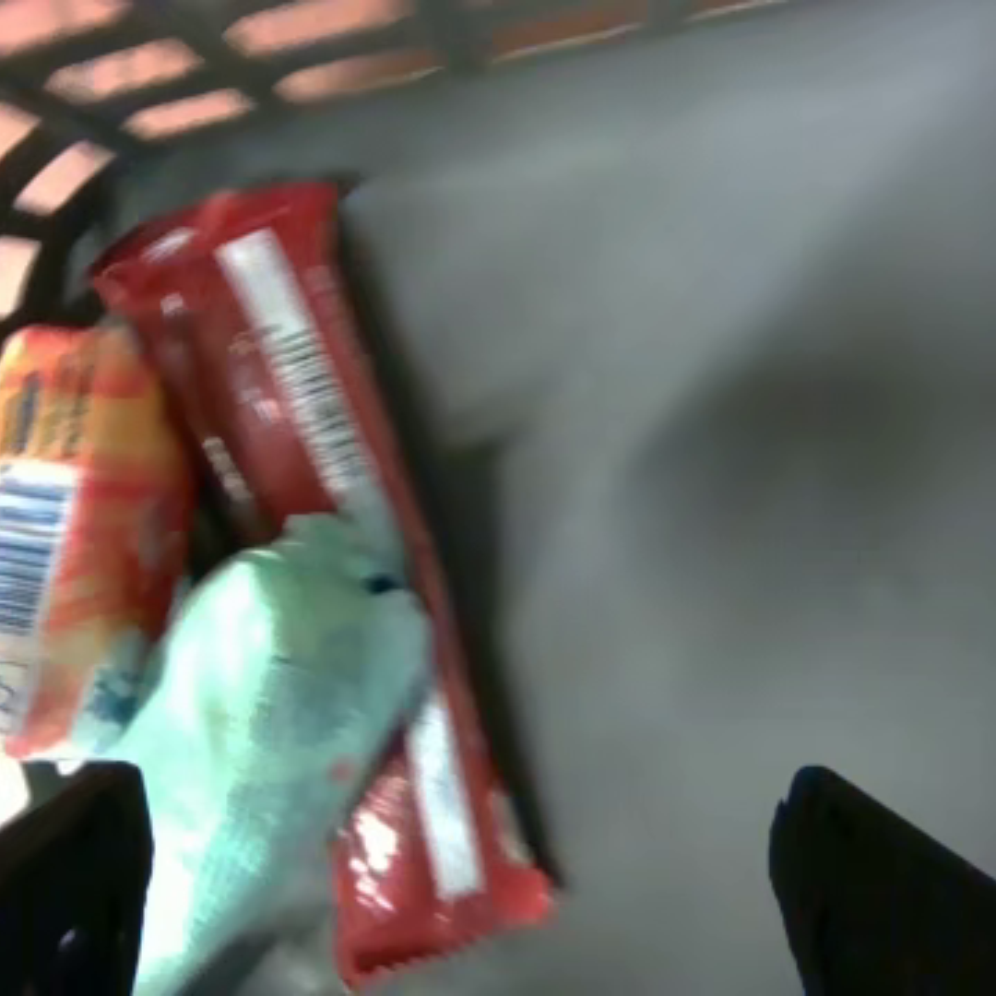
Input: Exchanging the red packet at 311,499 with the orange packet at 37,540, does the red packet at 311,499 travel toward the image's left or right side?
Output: Left
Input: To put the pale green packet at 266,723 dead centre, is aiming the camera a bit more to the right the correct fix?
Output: No
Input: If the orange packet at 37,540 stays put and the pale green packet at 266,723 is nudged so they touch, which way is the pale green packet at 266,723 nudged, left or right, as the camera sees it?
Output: Left
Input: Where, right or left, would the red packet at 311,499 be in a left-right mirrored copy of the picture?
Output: Right
